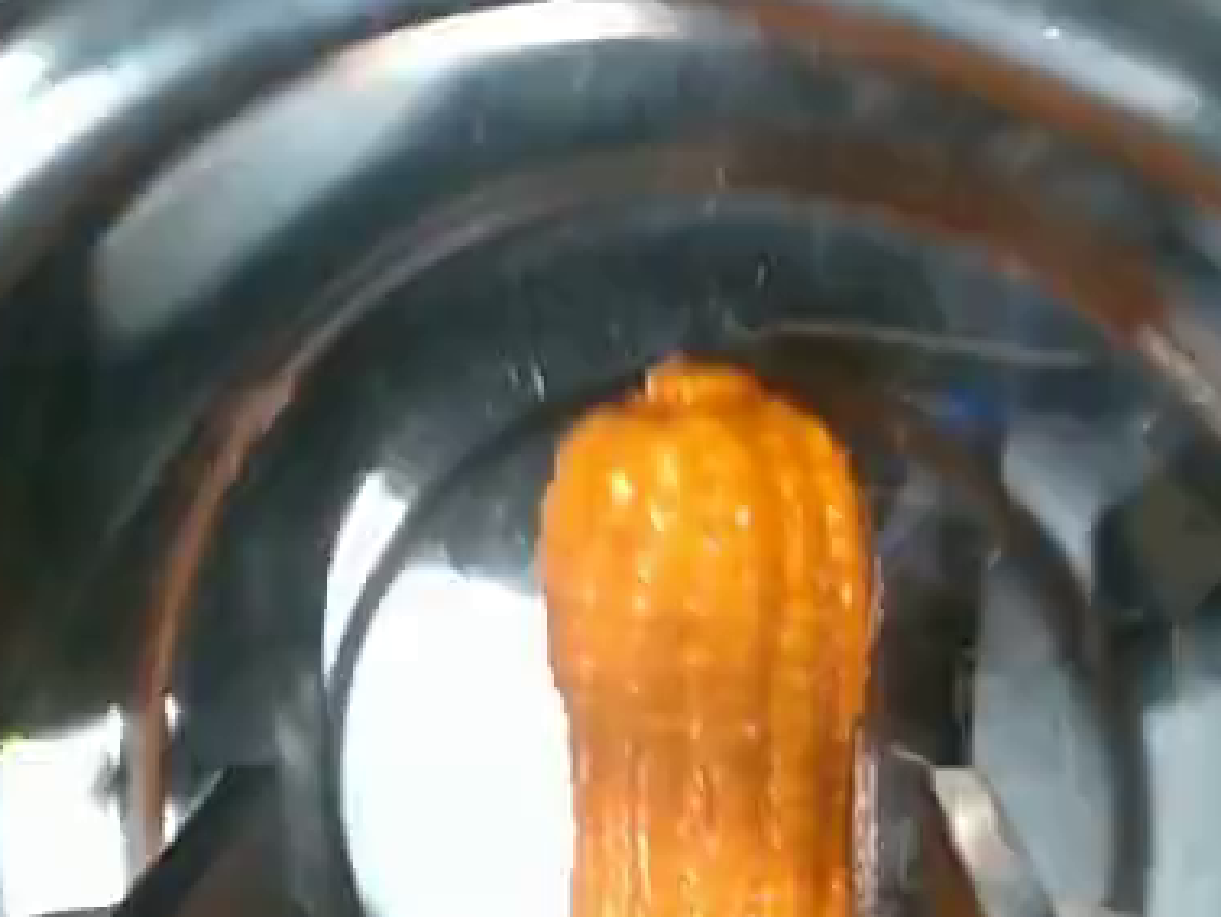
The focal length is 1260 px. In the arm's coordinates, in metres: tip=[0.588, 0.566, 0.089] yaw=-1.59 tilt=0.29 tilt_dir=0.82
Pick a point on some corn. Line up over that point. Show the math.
Corn: pixel (710, 711)
Going straight down, the gripper lands at: (612, 794)
Gap right in the picture ≈ 0.018 m
Gap up in the picture ≈ 0.016 m
Picture right, in the arm's axes = (cos(yaw), sin(yaw)) = (cos(-1.59), sin(-1.59)) = (-0.019, -1.000)
Picture up, in the arm's axes = (-sin(yaw), cos(yaw)) = (1.000, -0.019)
Move = gap right · picture right + gap up · picture up = 0.018 · (-0.019, -1.000) + 0.016 · (1.000, -0.019) = (0.016, -0.018) m
Goal = tip + move = (0.588, 0.566) + (0.016, -0.018) = (0.604, 0.548) m
Distance to move = √(0.016² + (-0.018)²) = 0.024 m
Lined up before the move (within 0.02 m)? 0.024 ≥ 0.02, so no
